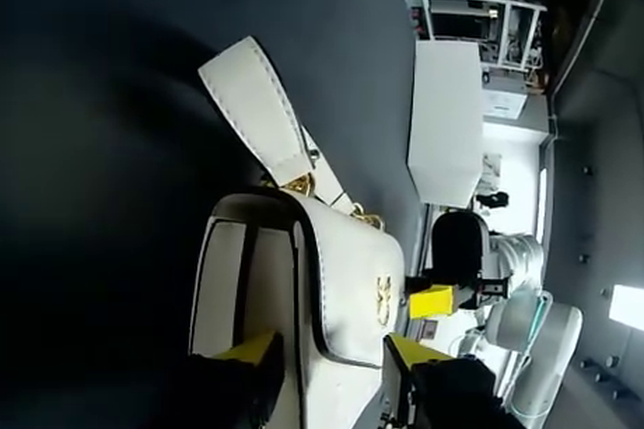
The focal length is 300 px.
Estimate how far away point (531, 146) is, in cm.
459.1
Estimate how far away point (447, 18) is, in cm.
267.3
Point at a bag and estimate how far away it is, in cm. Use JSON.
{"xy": [296, 264], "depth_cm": 10.8}
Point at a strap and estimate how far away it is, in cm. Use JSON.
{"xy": [240, 77], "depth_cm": 9.1}
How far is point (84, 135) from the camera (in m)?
0.06
